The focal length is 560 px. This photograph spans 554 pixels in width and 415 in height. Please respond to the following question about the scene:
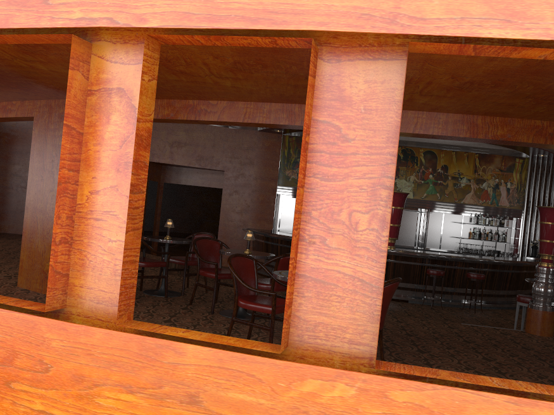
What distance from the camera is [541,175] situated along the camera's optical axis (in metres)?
13.9

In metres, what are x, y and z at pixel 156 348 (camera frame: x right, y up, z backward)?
(-0.57, -0.66, -2.64)

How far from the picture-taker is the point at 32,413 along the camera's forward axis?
2.83 metres

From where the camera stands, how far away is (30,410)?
2832 millimetres

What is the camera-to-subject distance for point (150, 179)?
14113 millimetres

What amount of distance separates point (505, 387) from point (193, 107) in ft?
13.5

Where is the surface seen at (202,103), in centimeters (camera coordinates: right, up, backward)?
(-74, 103, -558)

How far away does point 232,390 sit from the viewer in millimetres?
2532

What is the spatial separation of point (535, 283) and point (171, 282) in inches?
196

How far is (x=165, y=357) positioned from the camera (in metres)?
2.62

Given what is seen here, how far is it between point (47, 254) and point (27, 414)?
3902 mm

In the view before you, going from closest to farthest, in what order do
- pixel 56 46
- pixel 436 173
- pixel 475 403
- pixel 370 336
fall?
1. pixel 475 403
2. pixel 370 336
3. pixel 56 46
4. pixel 436 173

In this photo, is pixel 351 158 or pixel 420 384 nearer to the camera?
pixel 420 384

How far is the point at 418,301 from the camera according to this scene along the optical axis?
11.4 metres

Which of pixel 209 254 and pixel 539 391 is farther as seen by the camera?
pixel 209 254

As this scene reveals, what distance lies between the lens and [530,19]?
2306 millimetres

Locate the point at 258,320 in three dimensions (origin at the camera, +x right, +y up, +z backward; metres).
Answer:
(-0.21, -1.25, -6.21)

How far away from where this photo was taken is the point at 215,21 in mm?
2600

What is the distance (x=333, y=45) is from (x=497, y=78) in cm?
150

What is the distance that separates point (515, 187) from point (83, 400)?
44.2ft

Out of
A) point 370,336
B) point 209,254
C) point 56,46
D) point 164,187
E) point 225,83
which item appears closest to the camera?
point 370,336

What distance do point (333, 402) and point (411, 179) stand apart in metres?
12.5

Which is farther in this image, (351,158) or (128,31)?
(128,31)
